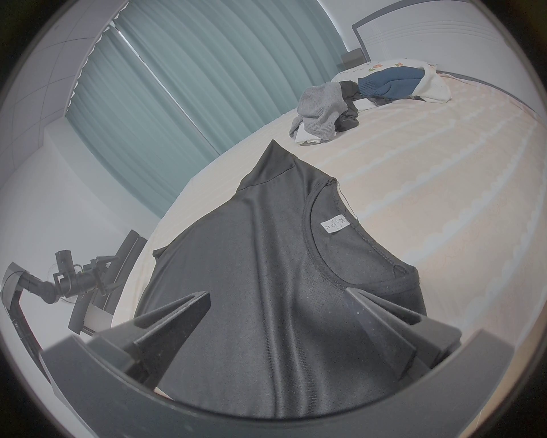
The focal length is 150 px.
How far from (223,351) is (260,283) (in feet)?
0.337

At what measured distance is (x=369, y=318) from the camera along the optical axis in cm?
6.0

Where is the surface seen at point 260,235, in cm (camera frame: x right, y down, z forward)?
(-2.0, 2.6, 23.5)

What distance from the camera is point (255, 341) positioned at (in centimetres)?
13.4

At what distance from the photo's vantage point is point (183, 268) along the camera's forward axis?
308mm

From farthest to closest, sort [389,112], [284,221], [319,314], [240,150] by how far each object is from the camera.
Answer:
[240,150] > [389,112] > [284,221] > [319,314]

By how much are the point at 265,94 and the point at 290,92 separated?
0.244 metres

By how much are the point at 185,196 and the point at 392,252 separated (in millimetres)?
1060

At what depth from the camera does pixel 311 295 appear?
14.0 cm

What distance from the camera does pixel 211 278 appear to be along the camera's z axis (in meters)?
0.237

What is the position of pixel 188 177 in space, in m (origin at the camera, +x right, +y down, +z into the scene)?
(-1.092, -0.532, 1.721)

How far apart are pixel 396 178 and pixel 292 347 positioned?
0.245 metres

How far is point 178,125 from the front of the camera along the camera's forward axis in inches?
49.24

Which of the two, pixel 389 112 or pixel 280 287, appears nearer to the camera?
pixel 280 287

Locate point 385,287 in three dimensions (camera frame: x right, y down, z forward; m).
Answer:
(0.101, 0.062, 0.105)

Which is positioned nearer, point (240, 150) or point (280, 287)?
point (280, 287)

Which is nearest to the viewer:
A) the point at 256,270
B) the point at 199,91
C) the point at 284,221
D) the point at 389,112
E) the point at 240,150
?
the point at 256,270

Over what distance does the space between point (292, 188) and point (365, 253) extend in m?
0.177

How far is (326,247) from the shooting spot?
0.543ft

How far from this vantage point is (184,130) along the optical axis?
1.300 meters

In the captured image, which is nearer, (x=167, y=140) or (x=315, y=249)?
(x=315, y=249)

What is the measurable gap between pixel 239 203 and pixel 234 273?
0.582 feet

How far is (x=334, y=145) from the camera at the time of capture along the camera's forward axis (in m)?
0.309
